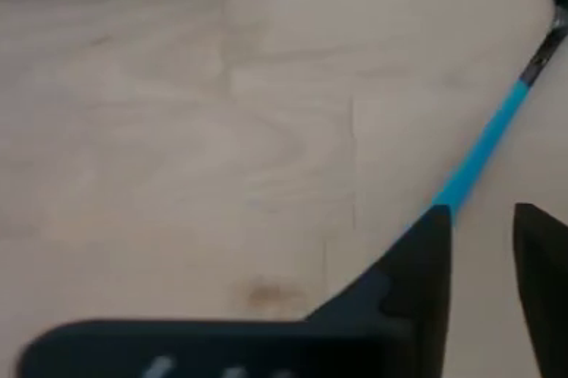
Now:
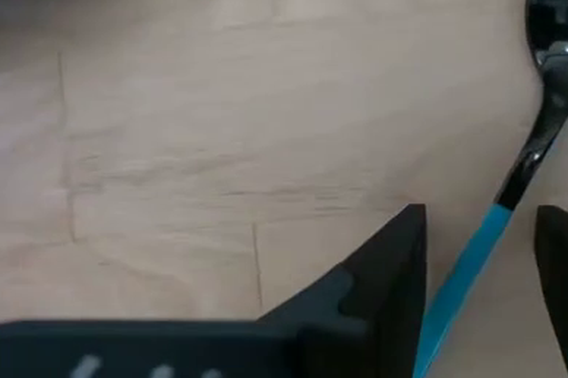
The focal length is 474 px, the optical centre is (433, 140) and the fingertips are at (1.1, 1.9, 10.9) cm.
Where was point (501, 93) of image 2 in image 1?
[524, 11]
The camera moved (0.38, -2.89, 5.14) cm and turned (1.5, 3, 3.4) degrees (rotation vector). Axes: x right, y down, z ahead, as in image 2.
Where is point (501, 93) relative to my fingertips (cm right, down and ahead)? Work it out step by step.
Same point in image 1: (524, 11)
Lens distortion: small
With the camera's turn undone = (524, 11) rotated by (-1.5, -3, -3.4) degrees = (491, 21)
Parallax in y = 21 - 93 = -72 px
Pixels from centre = 21 - 140 = -119 px
Depth = (focal length * move down - pixels from centre * move ahead) / parallax = (474 * (-2.89) - (-119) * 5.14) / (-72) = (-1369.86 - (-611.66)) / (-72) = -758.2 / (-72) = 10.5 cm
Right of the camera = (x - centre x) * depth / focal length = (501 - 433) * 10.5 / 474 = 1.5 cm
Down from the camera = (y - centre y) * depth / focal length = (93 - 140) * 10.5 / 474 = -1.0 cm
Offset = (right, down, depth) - fingertips = (1.5, -1.0, 10.5) - (1.1, 1.9, 10.9) = (0.4, -2.9, -0.4) cm
If I closed now, would that point be between the fingertips? no
